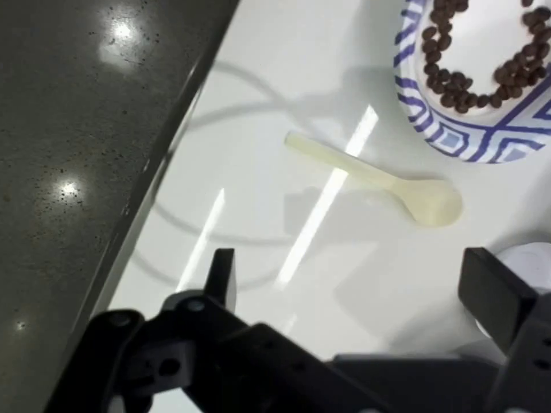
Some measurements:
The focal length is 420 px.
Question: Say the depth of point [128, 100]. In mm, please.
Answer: Roughly 1058 millimetres.

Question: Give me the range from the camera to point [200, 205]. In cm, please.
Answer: Roughly 30.4 centimetres.

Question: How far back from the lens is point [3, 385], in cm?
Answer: Roughly 127.0 centimetres.

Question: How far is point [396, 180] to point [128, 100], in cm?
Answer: Roughly 91.1 centimetres.

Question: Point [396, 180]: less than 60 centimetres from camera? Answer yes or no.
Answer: Yes.

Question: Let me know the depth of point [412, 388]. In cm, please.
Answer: Roughly 8.7 centimetres.

